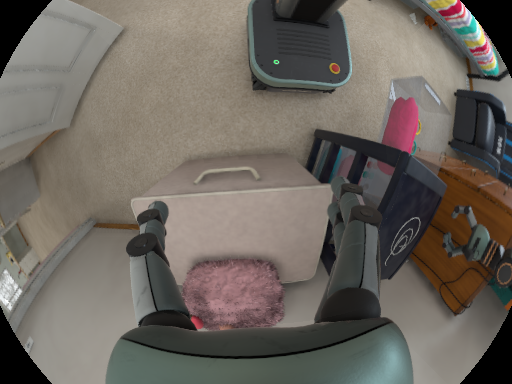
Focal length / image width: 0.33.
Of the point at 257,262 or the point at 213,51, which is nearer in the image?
the point at 257,262

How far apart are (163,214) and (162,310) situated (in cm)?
8.3

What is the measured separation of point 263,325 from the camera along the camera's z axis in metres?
0.366

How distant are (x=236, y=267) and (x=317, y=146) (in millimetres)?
689

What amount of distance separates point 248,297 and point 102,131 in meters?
1.245

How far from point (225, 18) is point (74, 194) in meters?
1.784

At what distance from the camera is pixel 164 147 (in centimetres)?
82.4

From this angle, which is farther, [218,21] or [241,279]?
[218,21]

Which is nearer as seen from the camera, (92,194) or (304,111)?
(304,111)

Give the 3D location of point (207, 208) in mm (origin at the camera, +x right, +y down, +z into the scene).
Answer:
(-128, 43, 431)

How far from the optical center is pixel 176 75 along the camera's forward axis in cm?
66.7

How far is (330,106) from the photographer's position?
776 mm

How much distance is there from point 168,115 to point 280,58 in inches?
24.70

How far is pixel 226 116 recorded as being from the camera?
0.784m

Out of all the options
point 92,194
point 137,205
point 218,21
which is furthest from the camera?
point 92,194

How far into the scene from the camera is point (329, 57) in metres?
0.468

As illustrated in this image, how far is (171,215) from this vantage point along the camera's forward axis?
1.428 feet

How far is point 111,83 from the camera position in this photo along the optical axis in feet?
2.007

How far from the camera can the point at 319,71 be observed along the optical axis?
1.628ft

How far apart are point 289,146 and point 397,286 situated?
886 mm

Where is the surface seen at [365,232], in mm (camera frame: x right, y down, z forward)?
(44, 16, 57)

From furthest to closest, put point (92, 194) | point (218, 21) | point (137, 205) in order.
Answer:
1. point (92, 194)
2. point (218, 21)
3. point (137, 205)

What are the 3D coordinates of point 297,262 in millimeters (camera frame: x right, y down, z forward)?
(143, 243, 536)
